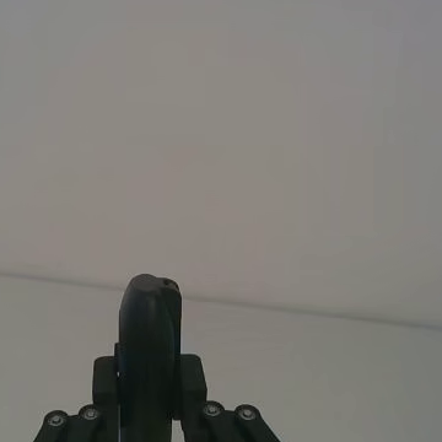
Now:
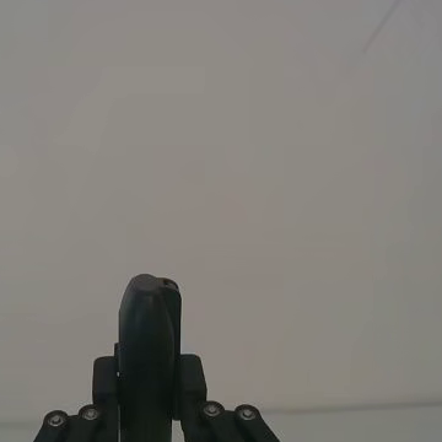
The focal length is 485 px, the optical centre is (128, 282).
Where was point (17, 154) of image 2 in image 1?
out of view
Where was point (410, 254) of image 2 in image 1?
[346, 155]
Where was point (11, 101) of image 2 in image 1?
out of view
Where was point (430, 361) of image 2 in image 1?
[327, 271]
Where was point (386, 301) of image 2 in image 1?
[307, 200]
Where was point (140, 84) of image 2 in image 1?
out of view
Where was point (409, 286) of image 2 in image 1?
[334, 189]
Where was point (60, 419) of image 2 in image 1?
on the gripper
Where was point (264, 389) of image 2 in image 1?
[163, 267]
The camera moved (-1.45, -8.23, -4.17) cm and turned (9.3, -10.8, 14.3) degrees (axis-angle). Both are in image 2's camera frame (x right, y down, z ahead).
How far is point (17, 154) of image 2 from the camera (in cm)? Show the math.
Match in image 1: out of view, so can't triangulate
Depth ≈ 54.1 cm
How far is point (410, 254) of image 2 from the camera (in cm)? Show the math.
Match in image 1: (346, 155)
Lens distortion: small
With the camera's turn undone = (346, 155) rotated by (-9.3, 10.8, -14.3) degrees = (422, 163)
Shift in y = 163 - 254 = -91 px
Pixels from centre = 163 - 282 = -119 px
Depth = (focal length * move down - pixels from centre * move ahead) / shift = (485 * (-8.23) - (-119) * (-4.17)) / (-91) = (-3991.55 - 496.23) / (-91) = -4487.78 / (-91) = 49.3 cm
